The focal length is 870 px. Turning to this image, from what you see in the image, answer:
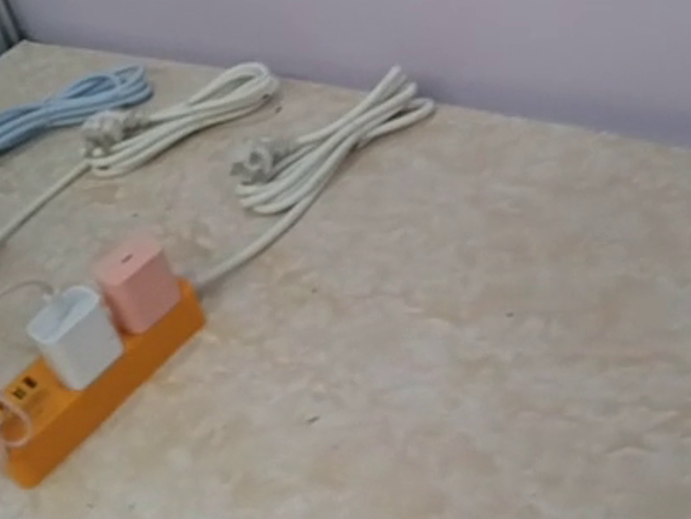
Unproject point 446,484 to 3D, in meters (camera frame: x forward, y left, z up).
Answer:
(0.443, -0.051, -0.117)

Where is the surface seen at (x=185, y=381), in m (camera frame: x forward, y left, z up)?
(0.531, 0.098, -0.075)

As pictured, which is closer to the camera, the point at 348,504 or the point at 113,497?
the point at 348,504

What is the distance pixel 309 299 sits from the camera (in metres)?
0.563

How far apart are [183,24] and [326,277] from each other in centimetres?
38.5

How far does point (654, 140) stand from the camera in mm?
618

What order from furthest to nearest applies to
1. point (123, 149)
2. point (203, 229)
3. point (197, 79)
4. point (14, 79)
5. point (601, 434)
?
point (14, 79), point (197, 79), point (123, 149), point (203, 229), point (601, 434)

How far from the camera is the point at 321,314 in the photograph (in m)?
0.551

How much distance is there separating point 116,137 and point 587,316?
41.1cm

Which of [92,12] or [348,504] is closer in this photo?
[348,504]

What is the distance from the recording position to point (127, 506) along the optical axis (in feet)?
1.542

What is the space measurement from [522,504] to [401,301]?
164mm

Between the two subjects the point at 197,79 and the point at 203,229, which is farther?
the point at 197,79

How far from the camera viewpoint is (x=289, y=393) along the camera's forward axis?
1.667ft

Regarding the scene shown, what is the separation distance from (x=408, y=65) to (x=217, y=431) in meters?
0.369

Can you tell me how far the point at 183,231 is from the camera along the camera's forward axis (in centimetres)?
64.2

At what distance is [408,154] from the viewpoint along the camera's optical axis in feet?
2.162

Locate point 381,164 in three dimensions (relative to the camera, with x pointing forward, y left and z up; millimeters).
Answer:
(657, -27, 72)

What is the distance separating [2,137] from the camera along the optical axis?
760mm

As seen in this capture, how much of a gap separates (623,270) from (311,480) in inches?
9.11

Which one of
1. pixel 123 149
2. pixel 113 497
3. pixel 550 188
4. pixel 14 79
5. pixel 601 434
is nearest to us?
pixel 601 434

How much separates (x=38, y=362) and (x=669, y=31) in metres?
0.476

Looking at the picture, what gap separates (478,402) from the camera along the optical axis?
1.567 feet
